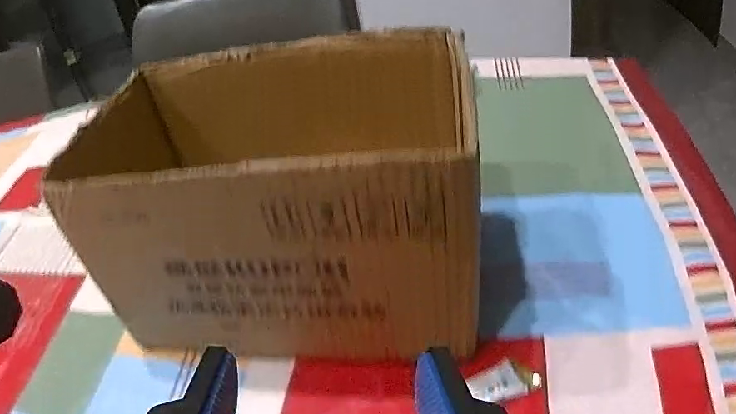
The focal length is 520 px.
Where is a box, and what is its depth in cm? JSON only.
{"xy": [288, 197], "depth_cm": 22.3}
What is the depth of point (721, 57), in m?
1.891
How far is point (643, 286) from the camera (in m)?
0.302
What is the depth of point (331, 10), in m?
0.660
